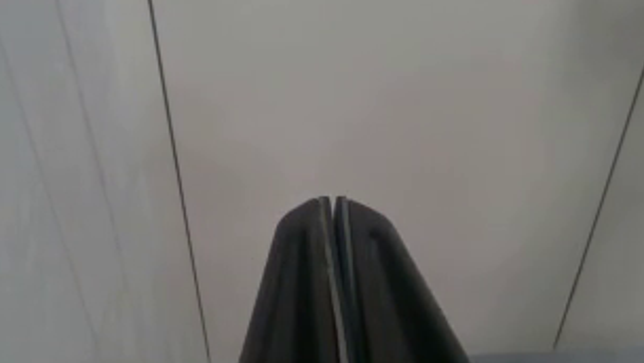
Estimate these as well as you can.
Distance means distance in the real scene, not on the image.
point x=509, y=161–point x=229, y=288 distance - 32.2 cm
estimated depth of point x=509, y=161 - 68.7 cm
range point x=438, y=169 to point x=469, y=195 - 4.5 cm
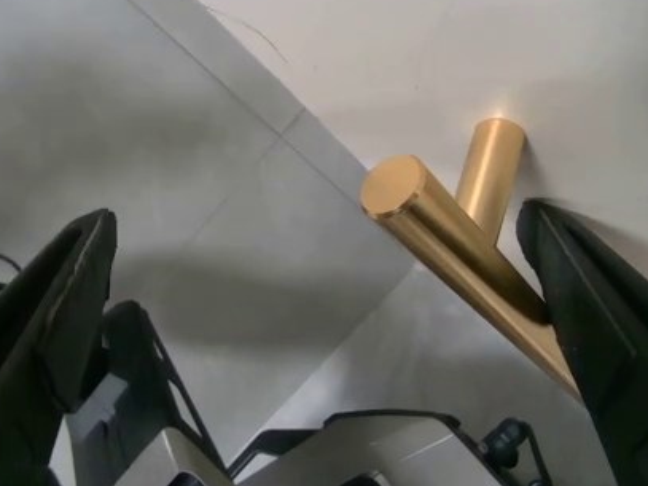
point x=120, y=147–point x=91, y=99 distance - 5.8 cm
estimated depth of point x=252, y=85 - 55.1 cm
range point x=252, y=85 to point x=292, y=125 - 6.7 cm
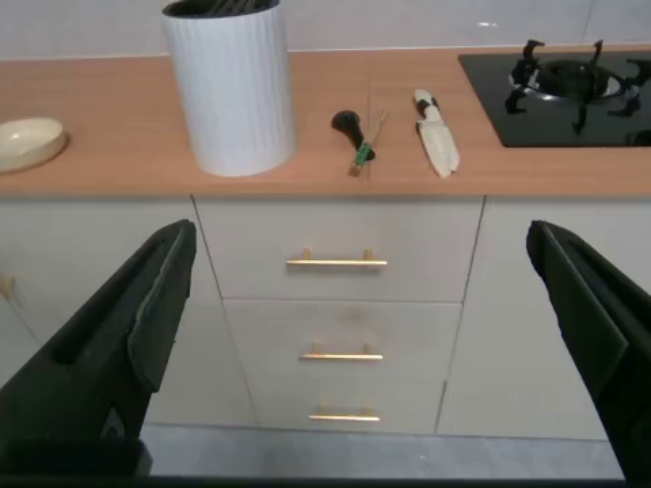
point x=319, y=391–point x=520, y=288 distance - 41.2 cm
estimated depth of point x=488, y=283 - 62.4 cm
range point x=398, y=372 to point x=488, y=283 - 25.1 cm
